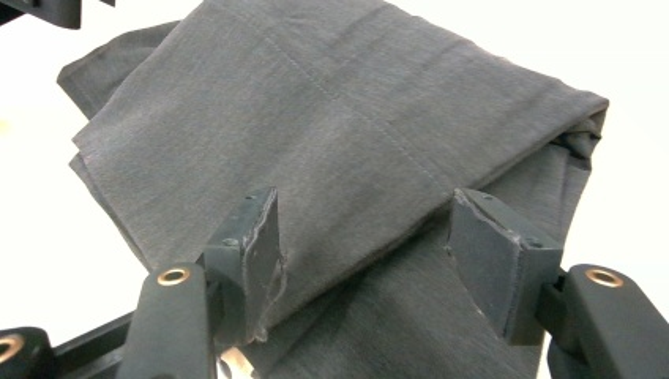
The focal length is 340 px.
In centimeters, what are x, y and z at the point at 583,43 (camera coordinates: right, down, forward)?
(17.1, -10.0, 23.3)

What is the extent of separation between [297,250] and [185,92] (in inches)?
5.77

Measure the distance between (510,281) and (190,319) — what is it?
6.2cm

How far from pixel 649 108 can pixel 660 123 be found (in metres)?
0.012

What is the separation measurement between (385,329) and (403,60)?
0.429 feet

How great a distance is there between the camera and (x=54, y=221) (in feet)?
0.695

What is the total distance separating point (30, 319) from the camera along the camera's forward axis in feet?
0.582

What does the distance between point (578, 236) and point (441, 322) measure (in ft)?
0.324

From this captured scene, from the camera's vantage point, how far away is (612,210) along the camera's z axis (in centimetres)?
16.3

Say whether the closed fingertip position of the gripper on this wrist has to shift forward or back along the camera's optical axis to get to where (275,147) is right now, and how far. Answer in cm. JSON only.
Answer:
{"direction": "forward", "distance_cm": 5.3}

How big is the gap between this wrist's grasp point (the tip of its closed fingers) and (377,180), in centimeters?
2.5

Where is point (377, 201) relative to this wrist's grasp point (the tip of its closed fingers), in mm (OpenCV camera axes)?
(8, -2, 17)

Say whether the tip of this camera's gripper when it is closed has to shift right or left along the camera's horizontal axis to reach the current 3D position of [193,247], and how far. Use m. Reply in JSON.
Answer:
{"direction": "left", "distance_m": 0.067}

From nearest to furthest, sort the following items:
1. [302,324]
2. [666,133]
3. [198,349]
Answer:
[198,349] < [302,324] < [666,133]

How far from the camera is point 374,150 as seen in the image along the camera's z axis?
0.470 feet

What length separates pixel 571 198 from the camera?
16.4 centimetres

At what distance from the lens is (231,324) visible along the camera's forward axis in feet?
0.230

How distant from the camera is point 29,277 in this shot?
0.630 feet

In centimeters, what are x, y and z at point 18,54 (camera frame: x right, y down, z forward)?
(-31.2, -13.3, 33.8)

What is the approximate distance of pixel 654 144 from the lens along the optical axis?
0.180 meters

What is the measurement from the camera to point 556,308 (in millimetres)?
63

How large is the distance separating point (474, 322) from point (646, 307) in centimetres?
5.4

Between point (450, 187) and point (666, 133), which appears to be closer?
point (450, 187)

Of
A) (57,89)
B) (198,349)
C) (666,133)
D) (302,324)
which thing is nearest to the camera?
(198,349)

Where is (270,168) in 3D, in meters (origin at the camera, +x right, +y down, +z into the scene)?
(-0.030, -0.010, 0.161)

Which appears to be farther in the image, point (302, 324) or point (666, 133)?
point (666, 133)

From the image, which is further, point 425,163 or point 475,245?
point 425,163
